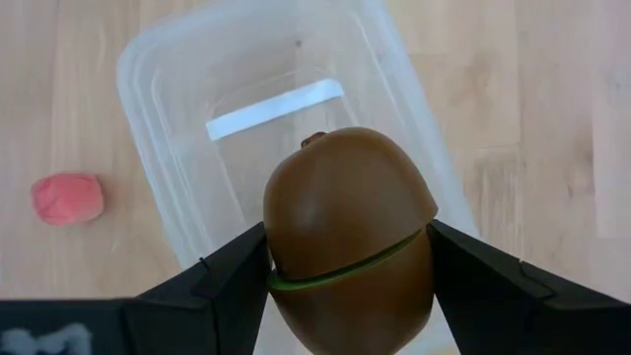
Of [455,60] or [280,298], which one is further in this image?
[455,60]

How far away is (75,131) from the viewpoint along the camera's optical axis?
0.599 feet

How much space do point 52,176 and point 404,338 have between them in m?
0.187

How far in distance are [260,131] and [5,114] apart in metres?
0.145

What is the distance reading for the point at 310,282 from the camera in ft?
0.276

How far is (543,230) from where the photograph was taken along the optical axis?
195mm

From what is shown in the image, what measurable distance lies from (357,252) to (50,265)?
0.189 m

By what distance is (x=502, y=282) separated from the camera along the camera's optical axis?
6.5cm

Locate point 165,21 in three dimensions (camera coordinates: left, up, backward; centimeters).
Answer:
(9.0, 9.4, -18.9)

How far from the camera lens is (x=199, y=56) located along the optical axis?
7.44 inches

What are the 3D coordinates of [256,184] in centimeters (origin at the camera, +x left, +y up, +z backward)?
(3.5, -0.3, -18.7)

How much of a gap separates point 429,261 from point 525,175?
5.78 inches

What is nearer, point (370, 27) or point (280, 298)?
point (280, 298)

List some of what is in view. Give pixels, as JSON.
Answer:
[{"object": "clear tupperware", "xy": [245, 107]}]

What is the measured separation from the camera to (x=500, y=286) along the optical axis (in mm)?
66

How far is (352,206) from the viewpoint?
3.26 inches

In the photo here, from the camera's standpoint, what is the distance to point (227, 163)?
7.35 inches
